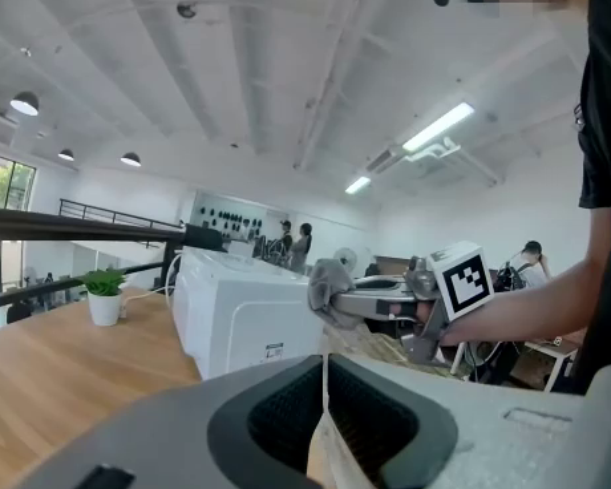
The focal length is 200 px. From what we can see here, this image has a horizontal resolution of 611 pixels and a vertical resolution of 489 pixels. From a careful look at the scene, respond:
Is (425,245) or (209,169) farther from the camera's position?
(209,169)

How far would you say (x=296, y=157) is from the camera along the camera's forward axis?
16.337 feet

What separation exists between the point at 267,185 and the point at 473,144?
4690 millimetres

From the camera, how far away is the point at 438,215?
3560 millimetres

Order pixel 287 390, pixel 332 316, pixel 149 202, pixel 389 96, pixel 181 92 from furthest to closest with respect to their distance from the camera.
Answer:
pixel 149 202
pixel 181 92
pixel 389 96
pixel 332 316
pixel 287 390

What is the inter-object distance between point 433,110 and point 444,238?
231.0cm

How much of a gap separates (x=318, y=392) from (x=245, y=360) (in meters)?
0.35

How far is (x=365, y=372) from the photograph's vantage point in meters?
0.08

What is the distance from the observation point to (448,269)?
0.18 metres

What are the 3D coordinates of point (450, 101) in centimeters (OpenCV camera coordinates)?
(178.5, -185.2, 185.9)

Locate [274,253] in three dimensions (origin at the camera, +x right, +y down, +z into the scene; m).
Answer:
(-0.411, 0.113, 2.633)

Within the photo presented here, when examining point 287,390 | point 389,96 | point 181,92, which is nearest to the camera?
point 287,390

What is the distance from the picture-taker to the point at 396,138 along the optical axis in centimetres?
313.4

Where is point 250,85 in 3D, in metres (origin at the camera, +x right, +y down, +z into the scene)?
(-0.986, -2.697, 2.912)

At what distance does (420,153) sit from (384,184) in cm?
237.3

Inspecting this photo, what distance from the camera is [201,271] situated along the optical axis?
1.284ft

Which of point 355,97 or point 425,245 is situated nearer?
point 355,97

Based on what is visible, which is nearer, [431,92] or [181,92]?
[431,92]

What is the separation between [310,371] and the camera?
87 millimetres

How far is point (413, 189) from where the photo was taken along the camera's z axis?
14.364 ft

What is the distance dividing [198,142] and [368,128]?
4.48 meters

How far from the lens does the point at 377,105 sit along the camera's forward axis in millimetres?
2596

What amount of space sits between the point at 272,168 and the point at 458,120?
4.55 metres
